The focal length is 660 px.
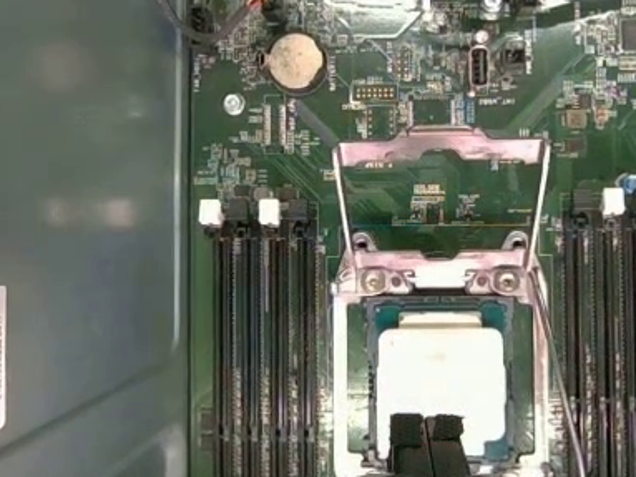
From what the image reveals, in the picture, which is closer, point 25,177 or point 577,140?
point 25,177

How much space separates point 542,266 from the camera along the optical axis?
8.92 inches

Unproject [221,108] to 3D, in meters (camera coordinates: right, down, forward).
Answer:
(-0.035, -0.048, 0.244)

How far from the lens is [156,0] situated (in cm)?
21.0

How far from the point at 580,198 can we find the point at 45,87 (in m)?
0.158

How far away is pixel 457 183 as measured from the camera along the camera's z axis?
231 millimetres

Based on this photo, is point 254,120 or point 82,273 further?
point 254,120

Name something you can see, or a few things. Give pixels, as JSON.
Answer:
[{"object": "cpu cover", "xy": [440, 138]}]

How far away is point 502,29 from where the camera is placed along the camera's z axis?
227mm

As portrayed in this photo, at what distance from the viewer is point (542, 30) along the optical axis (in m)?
0.224

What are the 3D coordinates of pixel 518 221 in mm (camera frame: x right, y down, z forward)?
(71, -6, 228)

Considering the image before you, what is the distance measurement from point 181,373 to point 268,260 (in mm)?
52

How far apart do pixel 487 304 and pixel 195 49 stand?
140mm

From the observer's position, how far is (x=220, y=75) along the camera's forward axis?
0.244 meters

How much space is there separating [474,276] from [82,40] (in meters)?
0.142

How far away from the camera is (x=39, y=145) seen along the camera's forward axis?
0.523 ft

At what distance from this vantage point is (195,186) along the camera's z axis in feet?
0.809
